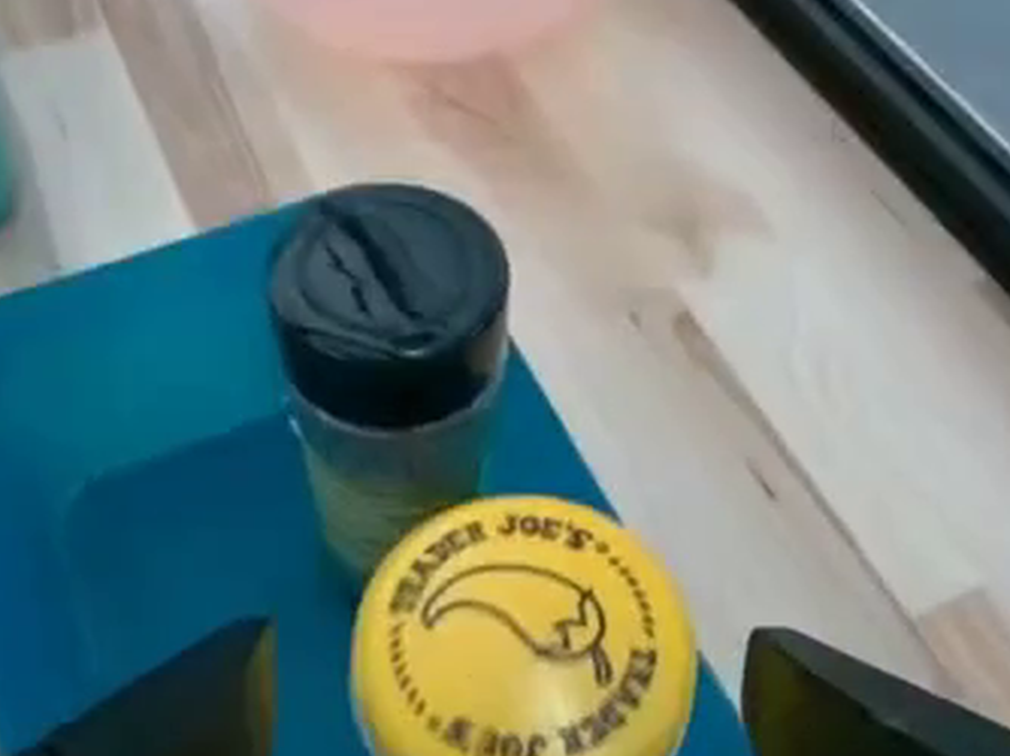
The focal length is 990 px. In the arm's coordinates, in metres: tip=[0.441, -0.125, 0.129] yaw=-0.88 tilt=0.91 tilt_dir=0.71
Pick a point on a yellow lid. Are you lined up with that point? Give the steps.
Yellow lid: pixel (527, 654)
Going straight down, the gripper lands at: (510, 738)
Gap right in the picture ≈ 0.003 m
Gap up in the picture ≈ 0.012 m
Picture right, in the arm's axes = (cos(yaw), sin(yaw)) = (cos(-0.88), sin(-0.88)) = (0.637, -0.771)
Picture up, in the arm's axes = (-sin(yaw), cos(yaw)) = (0.771, 0.637)
Move = gap right * picture right + gap up * picture up = 0.003 * (0.637, -0.771) + 0.012 * (0.771, 0.637) = (0.011, 0.005) m
New position = tip + move = (0.441, -0.125) + (0.011, 0.005) = (0.452, -0.120) m
Length of the move = sqrt(0.011^2 + 0.005^2) = 0.012 m
Lined up (within 0.02 m)? 0.012 < 0.02, so yes
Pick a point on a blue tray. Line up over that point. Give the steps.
Blue tray: pixel (116, 464)
Going straight down, the gripper lands at: (510, 738)
Gap right in the picture ≈ -0.102 m
Gap up in the picture ≈ 0.114 m
Picture right, in the arm's axes = (cos(yaw), sin(yaw)) = (cos(-0.88), sin(-0.88)) = (0.637, -0.771)
Picture up, in the arm's axes = (-sin(yaw), cos(yaw)) = (0.771, 0.637)
Move = gap right * picture right + gap up * picture up = -0.102 * (0.637, -0.771) + 0.114 * (0.771, 0.637) = (0.023, 0.151) m
New position = tip + move = (0.441, -0.125) + (0.023, 0.151) = (0.464, 0.026) m
Length of the move = sqrt(0.023^2 + 0.151^2) = 0.153 m
Lined up to begin with (within 0.02 m)? 0.153 >= 0.02, so no
